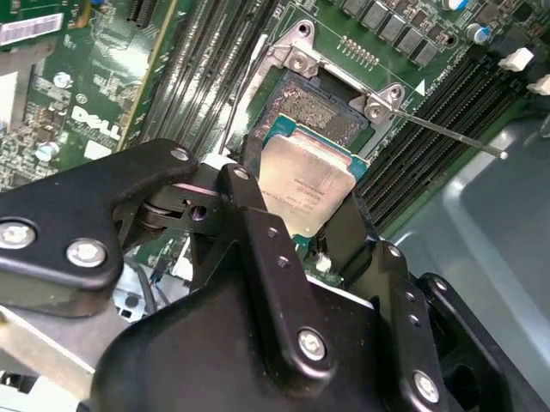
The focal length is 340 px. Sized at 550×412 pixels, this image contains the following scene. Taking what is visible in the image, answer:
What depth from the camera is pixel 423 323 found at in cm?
8.5

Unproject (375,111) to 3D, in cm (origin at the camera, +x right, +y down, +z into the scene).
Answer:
(5.2, -4.8, 17.4)

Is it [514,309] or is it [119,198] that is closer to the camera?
[119,198]

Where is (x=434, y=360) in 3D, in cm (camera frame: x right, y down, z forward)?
(3.6, 3.5, 7.5)

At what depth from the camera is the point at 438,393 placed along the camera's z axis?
0.219 ft

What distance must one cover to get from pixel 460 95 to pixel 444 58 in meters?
0.02

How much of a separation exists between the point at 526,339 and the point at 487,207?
69mm

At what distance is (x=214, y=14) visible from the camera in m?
0.15

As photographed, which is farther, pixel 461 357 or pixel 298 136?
pixel 298 136

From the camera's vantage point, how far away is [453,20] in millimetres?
153

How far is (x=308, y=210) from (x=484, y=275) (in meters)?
0.09

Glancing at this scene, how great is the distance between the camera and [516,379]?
84mm

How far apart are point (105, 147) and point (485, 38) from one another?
0.20m

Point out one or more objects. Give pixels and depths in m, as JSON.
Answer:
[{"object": "cpu", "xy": [302, 175], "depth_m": 0.143}, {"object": "open socket", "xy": [320, 108], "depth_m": 0.176}]

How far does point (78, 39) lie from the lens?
0.16 metres

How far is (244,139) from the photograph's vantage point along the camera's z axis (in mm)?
143

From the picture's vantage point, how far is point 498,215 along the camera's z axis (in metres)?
0.17

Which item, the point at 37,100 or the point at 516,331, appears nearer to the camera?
the point at 516,331
